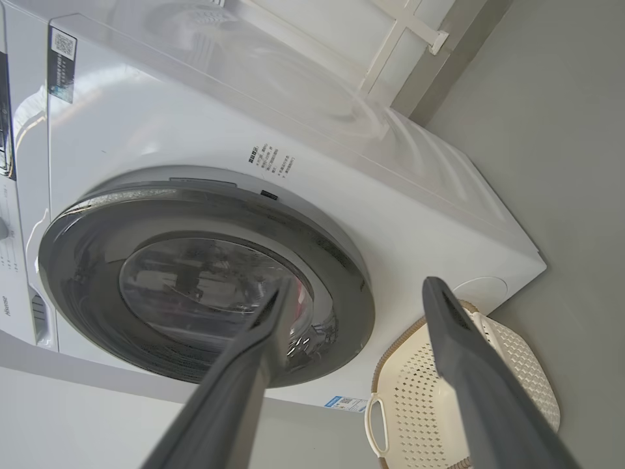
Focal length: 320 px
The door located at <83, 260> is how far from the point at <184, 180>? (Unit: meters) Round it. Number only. 0.20
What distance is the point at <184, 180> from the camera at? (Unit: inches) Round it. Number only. 15
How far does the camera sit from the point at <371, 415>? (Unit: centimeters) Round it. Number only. 57
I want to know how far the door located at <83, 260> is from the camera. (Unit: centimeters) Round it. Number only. 45
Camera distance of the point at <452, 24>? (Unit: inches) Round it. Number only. 39
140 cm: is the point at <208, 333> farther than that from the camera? no
